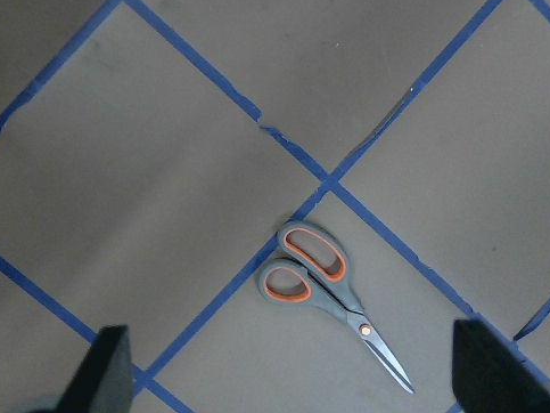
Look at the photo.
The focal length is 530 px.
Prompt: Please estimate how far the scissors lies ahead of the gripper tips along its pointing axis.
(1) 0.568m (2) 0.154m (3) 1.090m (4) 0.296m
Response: 4

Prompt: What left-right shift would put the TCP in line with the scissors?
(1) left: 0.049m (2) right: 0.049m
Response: 2

